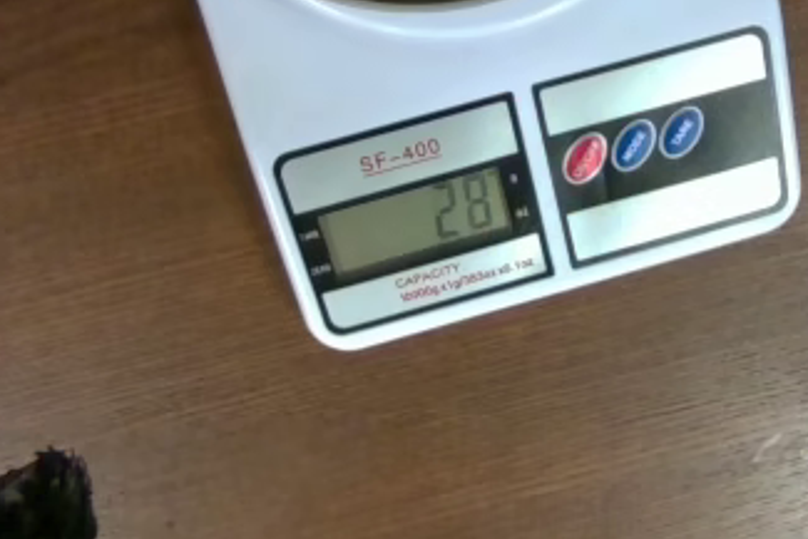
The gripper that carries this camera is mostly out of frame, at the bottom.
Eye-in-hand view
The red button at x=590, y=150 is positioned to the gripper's right.
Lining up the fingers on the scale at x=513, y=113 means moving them 9 millimeters to the right and 2 millimeters up.
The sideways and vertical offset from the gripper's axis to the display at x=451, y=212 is 9 millimeters to the left and 25 millimeters down.
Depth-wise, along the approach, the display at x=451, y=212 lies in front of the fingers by 137 millimeters.
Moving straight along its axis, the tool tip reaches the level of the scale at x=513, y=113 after 144 millimeters.
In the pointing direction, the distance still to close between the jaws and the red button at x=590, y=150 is 145 millimeters.
